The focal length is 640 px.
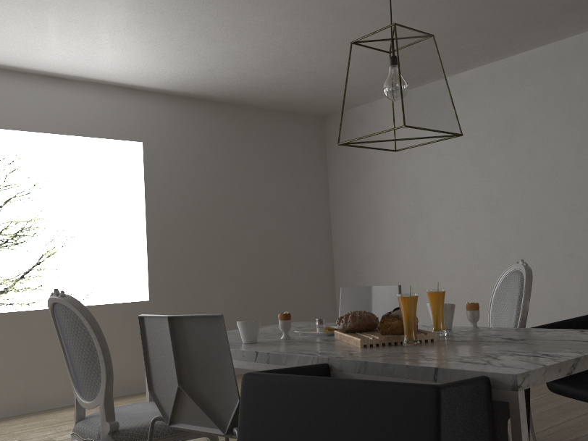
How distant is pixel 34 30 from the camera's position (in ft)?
12.7

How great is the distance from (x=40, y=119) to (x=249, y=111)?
6.21 ft

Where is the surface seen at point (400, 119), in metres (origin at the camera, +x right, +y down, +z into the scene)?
(0.95, -0.90, 5.70)

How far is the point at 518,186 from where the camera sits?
481 cm

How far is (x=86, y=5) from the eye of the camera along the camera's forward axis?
3.56 metres

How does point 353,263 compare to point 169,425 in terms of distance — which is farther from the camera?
point 353,263

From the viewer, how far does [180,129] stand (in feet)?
17.7

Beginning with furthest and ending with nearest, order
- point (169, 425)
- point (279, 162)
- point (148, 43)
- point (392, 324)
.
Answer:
1. point (279, 162)
2. point (148, 43)
3. point (392, 324)
4. point (169, 425)

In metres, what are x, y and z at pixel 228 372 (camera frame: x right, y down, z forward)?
(-0.18, 0.41, 1.73)

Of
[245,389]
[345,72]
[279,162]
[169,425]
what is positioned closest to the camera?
[245,389]

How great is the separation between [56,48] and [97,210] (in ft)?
4.97

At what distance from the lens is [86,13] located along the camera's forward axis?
367cm

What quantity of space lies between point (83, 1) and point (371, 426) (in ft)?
9.82

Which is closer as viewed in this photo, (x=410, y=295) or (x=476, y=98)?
(x=410, y=295)

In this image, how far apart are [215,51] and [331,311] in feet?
9.54

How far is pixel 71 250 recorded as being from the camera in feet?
16.8

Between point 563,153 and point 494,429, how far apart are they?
3540mm

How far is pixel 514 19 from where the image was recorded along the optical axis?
412 cm

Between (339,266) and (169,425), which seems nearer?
(169,425)

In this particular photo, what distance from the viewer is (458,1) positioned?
3.78 metres

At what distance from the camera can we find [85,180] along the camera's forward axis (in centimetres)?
524

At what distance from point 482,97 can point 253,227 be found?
2.24 metres

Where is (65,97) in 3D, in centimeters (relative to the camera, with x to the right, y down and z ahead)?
(-169, -91, 478)
